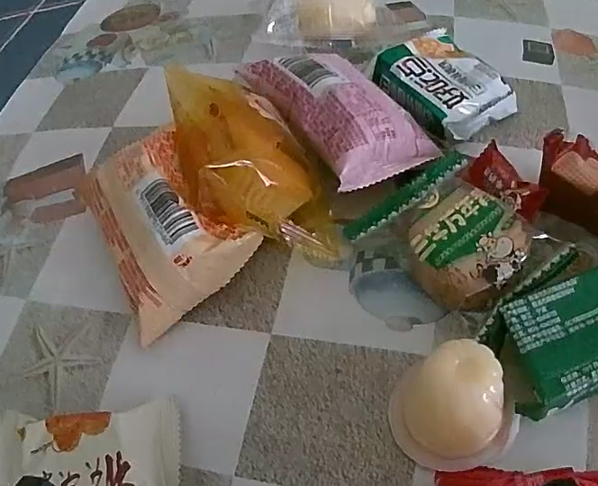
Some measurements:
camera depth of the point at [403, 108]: 26.8 centimetres.
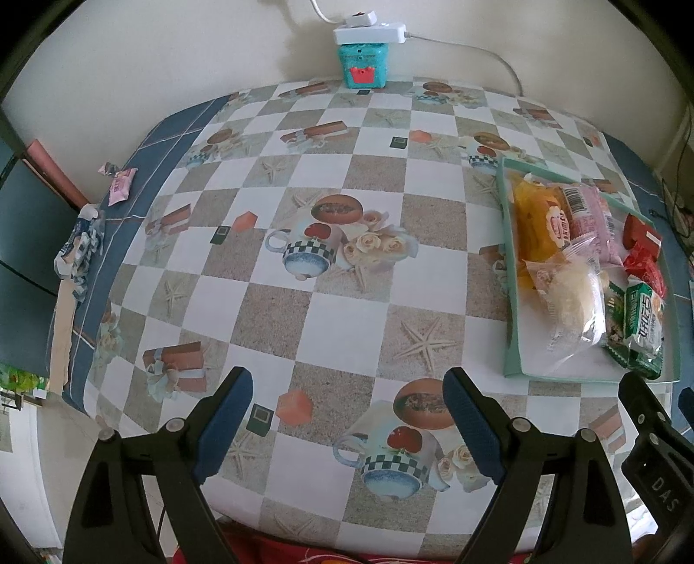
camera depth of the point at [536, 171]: 21.7 centimetres.
